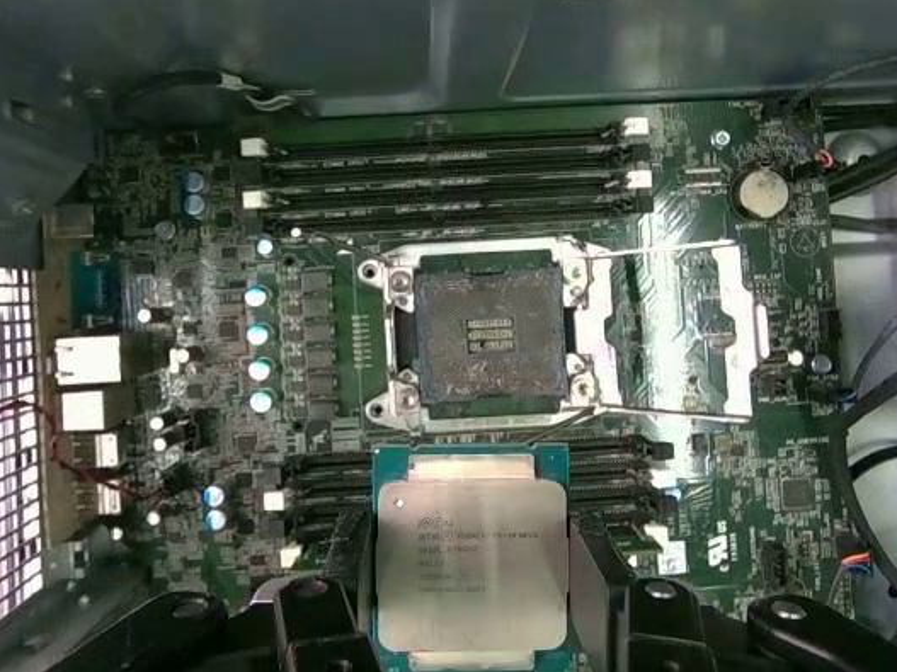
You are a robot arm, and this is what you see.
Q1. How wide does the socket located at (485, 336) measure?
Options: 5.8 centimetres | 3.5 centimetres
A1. 5.8 centimetres

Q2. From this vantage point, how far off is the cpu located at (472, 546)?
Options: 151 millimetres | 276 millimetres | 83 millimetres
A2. 151 millimetres

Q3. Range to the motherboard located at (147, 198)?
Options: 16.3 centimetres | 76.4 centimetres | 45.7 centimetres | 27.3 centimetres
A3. 27.3 centimetres

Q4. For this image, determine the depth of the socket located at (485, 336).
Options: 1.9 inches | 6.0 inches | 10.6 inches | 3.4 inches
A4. 10.6 inches

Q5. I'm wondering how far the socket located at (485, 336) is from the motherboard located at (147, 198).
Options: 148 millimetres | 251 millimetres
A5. 148 millimetres

